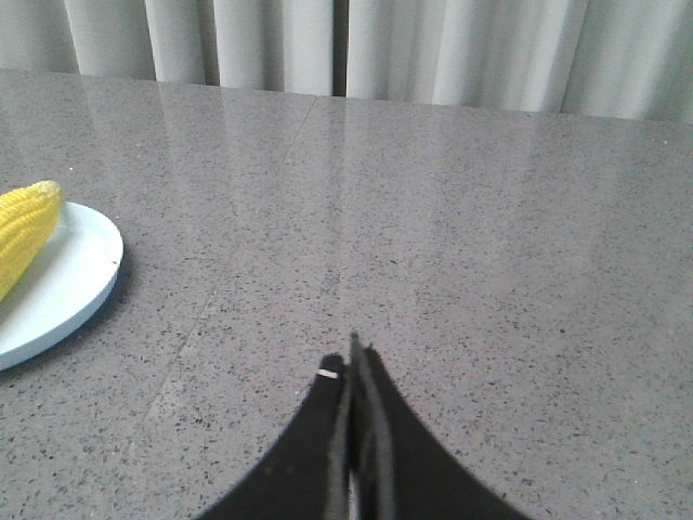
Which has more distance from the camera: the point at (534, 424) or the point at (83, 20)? the point at (83, 20)
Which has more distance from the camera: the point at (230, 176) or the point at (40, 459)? the point at (230, 176)
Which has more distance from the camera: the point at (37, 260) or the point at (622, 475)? the point at (37, 260)
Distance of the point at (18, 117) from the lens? about 60.8 centimeters
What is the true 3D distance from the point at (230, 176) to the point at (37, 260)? about 18.2 centimeters
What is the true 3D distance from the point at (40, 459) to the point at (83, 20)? about 62.0 centimeters
